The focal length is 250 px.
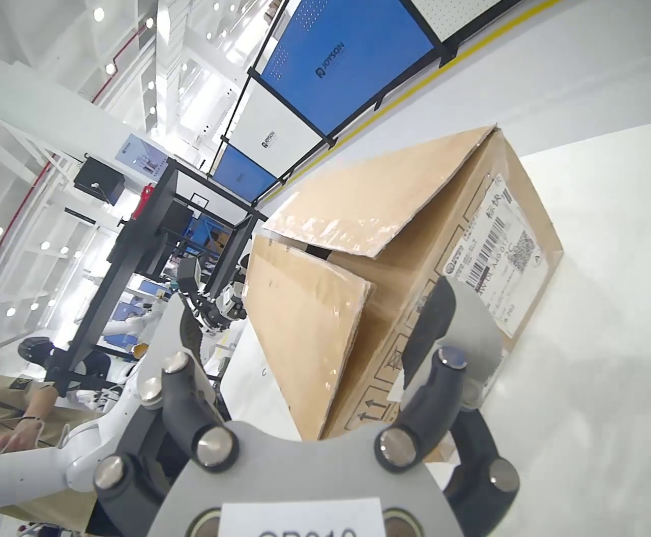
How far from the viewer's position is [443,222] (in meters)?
0.159

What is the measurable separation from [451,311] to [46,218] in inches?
247.06

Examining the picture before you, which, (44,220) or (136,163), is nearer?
(136,163)

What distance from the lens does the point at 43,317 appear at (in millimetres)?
4087

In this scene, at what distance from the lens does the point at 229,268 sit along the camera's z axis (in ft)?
3.215

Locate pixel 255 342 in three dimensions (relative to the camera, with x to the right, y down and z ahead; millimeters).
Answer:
(-171, 200, 667)

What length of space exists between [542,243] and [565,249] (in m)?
0.039

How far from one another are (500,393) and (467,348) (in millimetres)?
200

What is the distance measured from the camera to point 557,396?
0.183 metres

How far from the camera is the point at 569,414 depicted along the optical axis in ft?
0.566

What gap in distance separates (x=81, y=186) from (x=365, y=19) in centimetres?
347.1

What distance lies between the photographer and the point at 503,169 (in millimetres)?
165

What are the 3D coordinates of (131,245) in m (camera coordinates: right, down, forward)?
(-0.589, -0.074, 0.766)

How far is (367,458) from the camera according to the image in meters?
0.055

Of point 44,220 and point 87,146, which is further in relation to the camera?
point 44,220

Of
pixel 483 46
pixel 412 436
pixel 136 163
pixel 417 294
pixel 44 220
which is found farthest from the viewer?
pixel 44 220

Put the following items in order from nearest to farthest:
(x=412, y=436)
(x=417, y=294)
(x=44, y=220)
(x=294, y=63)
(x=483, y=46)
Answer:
(x=412, y=436) < (x=417, y=294) < (x=483, y=46) < (x=294, y=63) < (x=44, y=220)

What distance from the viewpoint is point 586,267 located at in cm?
19.7

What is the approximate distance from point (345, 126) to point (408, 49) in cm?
104.1

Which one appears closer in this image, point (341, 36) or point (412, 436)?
point (412, 436)

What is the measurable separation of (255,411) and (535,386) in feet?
1.614

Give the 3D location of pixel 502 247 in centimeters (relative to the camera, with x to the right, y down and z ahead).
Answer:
(14.1, -1.6, 18.4)

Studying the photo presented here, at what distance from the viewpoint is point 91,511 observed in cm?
58.8
